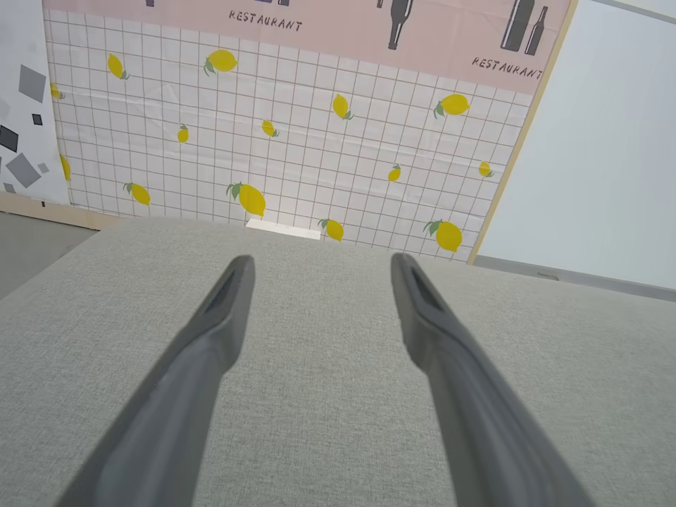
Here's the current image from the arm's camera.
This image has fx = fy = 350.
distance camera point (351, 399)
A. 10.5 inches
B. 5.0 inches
A
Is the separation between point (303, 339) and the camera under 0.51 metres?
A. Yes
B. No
A
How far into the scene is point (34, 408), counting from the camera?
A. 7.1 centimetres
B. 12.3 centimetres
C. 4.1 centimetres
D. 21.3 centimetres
D
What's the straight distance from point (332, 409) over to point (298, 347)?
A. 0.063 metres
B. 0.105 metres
A
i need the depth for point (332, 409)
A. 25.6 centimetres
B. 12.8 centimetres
A
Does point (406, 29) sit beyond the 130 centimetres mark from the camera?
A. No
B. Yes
A
